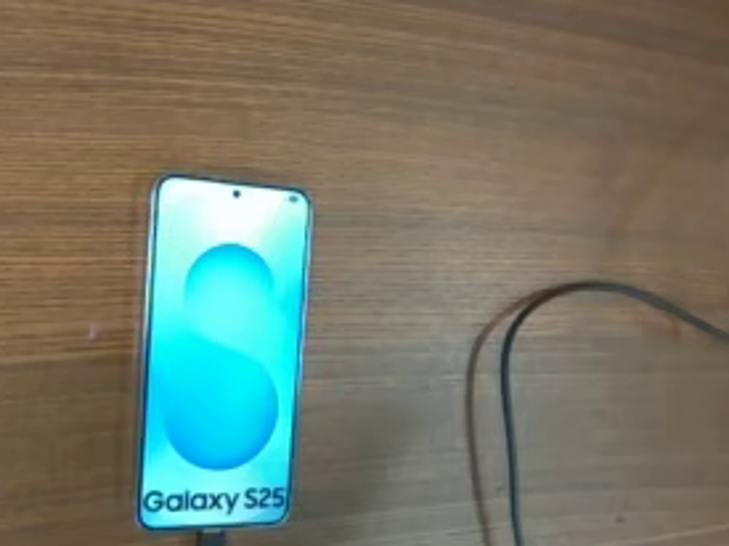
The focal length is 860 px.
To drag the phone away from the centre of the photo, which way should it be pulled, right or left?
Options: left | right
left

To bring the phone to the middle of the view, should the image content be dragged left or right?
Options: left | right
right

